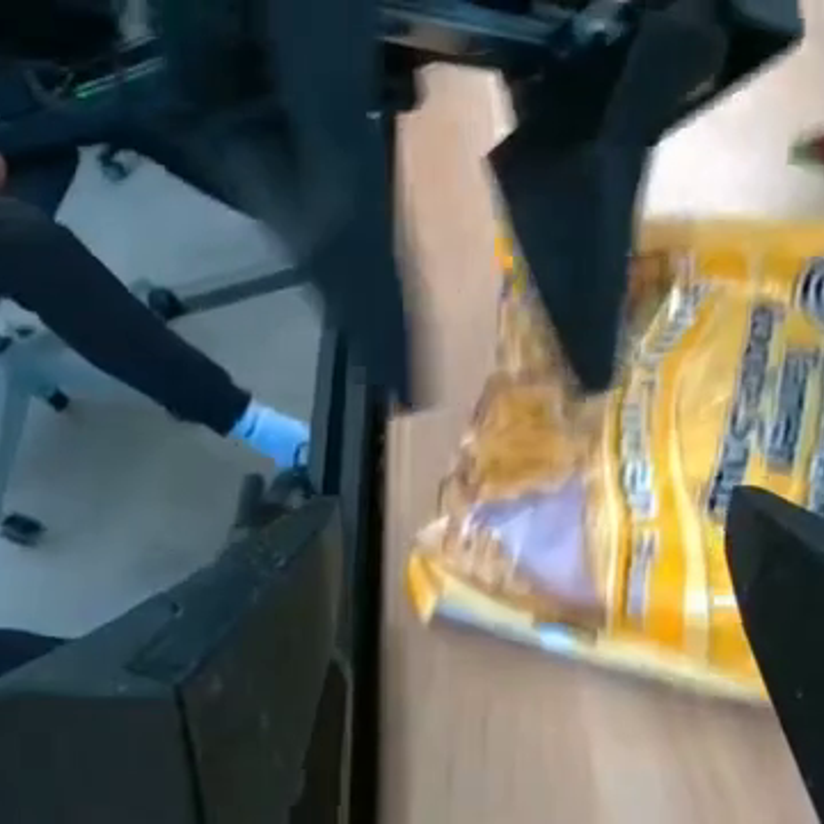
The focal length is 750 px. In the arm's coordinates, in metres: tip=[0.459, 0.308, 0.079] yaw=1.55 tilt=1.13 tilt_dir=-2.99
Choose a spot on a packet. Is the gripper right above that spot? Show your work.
Packet: at (566, 559)
Spot straight below the gripper: (624, 727)
Error right in the picture ≈ -0.006 m
Error up in the picture ≈ 0.032 m
Picture right, in the arm's axes = (cos(yaw), sin(yaw)) = (cos(1.55), sin(1.55)) = (0.021, 1.000)
Picture up, in the arm's axes = (-sin(yaw), cos(yaw)) = (-1.000, 0.021)
Move = error right × picture right + error up × picture up = -0.006 × (0.021, 1.000) + 0.032 × (-1.000, 0.021) = (-0.032, -0.005) m
Goal = tip + move = (0.459, 0.308) + (-0.032, -0.005) = (0.427, 0.303) m
Distance to move = √((-0.032)² + (-0.005)²) = 0.032 m
Lined up (within 0.02 m)? 0.032 ≥ 0.02, so no
